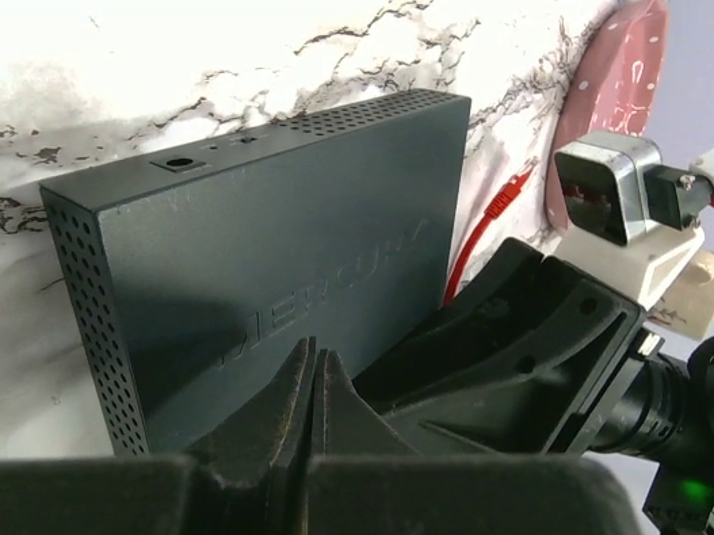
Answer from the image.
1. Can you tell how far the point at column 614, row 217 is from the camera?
22.7 cm.
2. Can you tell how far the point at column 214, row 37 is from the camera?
14.1 cm.
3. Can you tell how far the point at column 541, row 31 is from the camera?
31.0 cm.
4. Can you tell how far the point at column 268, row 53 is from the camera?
15.7 cm.
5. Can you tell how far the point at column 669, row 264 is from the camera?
22.1 cm.
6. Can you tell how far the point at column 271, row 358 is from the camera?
16.5 cm.
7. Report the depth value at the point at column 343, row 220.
17.3 cm.
